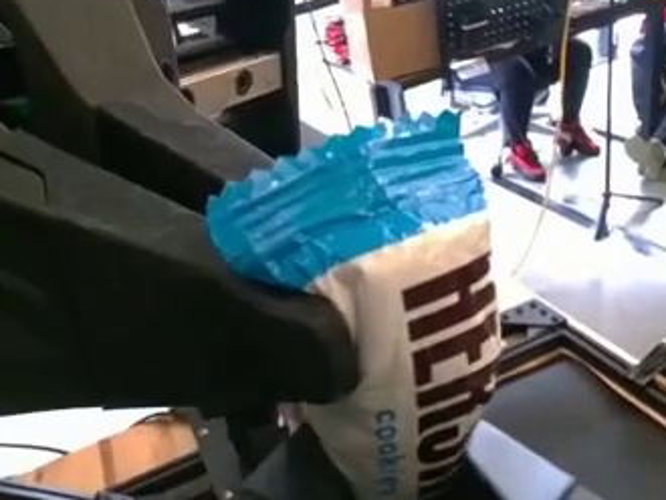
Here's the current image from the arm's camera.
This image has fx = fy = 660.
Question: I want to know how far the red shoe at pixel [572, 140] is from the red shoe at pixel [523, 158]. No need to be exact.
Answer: 0.24 m

